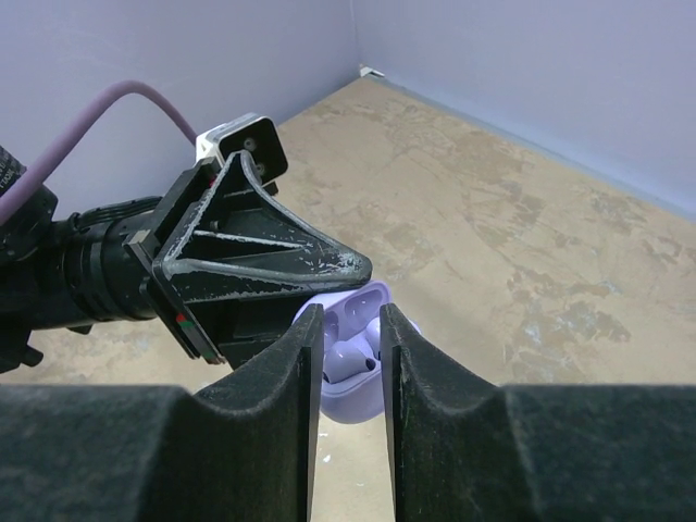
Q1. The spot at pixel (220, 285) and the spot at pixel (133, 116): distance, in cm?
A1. 56.2 centimeters.

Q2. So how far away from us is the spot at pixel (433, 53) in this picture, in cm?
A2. 67.8 centimeters.

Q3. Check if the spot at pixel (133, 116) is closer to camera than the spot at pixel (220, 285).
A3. No.

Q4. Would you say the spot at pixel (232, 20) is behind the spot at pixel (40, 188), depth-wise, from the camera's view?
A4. Yes.

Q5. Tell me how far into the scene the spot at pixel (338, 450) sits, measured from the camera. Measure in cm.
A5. 38.7 centimeters.

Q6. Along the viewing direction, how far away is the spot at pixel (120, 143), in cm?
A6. 61.8 centimeters.

